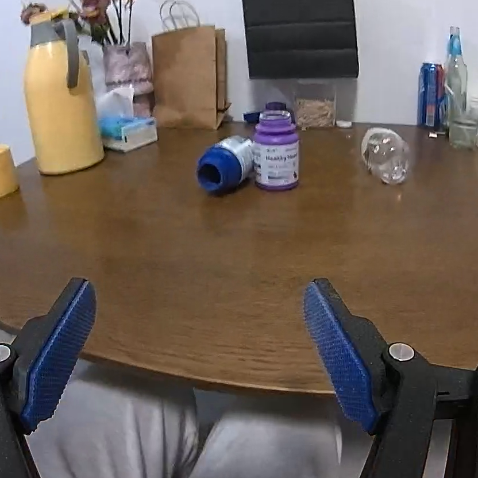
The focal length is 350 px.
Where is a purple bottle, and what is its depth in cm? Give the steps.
Position in the image: (277, 143)
Edges: (276, 110), (276, 190)
Size in the image = 190 - 110 = 80 px
Real size: about 10.9 cm
Depth = focal length * real size / size in the image = 350 * 10.9 / 80 = 47.7 cm
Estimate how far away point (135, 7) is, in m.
0.909
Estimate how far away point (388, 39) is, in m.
0.736
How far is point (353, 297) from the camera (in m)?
0.259
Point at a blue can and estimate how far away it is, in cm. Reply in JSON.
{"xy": [430, 114], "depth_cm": 72.9}
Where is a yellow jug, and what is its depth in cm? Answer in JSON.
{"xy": [56, 81], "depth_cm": 57.4}
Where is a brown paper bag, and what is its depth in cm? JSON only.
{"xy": [191, 57], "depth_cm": 85.1}
